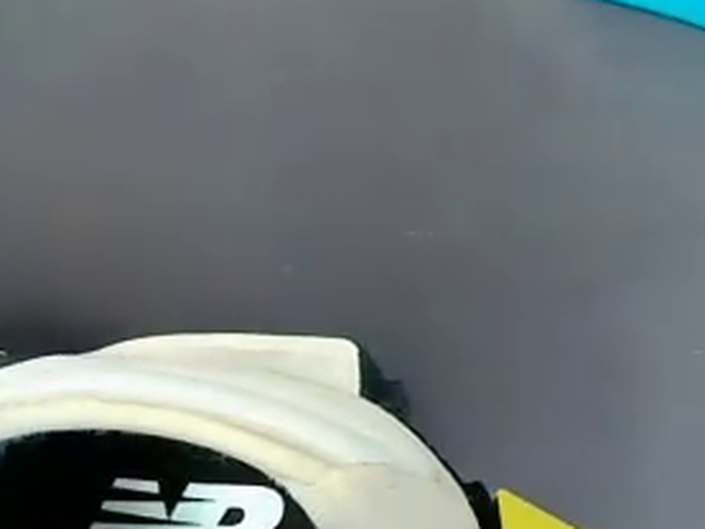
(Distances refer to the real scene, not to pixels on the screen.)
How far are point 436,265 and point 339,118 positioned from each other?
0.080 meters

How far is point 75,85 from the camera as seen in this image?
0.227 meters

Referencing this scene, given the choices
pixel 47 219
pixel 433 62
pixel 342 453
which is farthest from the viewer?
pixel 433 62

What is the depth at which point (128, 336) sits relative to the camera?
0.698ft

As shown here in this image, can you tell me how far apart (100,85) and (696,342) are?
12.93 inches

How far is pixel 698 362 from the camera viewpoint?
23.6 centimetres

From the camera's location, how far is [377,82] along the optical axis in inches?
9.52

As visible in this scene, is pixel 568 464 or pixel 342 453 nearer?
pixel 342 453

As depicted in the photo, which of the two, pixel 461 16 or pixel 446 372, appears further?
pixel 461 16

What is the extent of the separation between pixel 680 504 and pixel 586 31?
10.56 inches

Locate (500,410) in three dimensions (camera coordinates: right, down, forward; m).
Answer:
(0.064, 0.064, 0.222)

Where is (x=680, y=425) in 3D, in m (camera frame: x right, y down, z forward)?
(0.166, 0.083, 0.229)

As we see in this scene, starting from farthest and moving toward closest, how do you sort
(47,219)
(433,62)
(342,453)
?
(433,62), (47,219), (342,453)

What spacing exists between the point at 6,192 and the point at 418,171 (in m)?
0.198

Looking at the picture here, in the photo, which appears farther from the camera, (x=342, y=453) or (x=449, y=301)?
(x=449, y=301)

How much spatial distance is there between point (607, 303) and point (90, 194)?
246 millimetres

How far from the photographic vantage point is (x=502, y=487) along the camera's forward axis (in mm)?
216

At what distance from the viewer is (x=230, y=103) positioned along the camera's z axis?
23.3 centimetres

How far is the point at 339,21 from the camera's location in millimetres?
245

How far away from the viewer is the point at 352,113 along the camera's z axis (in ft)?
0.781

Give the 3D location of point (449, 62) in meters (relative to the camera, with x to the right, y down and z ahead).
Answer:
(0.044, -0.100, 0.248)

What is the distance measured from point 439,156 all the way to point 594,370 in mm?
124

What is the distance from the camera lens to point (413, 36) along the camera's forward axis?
24.8 centimetres
